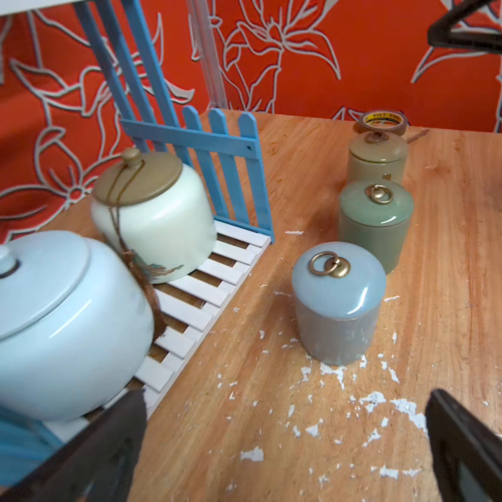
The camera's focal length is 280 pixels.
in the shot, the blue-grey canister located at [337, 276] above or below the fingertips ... above
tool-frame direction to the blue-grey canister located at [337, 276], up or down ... down
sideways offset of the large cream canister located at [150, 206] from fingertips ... 13.6 centimetres left
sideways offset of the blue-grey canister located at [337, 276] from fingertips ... 4.5 centimetres right
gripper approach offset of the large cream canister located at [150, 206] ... 21.4 centimetres
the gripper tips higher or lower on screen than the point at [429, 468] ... higher
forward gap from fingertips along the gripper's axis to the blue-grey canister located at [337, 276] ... 13.1 centimetres
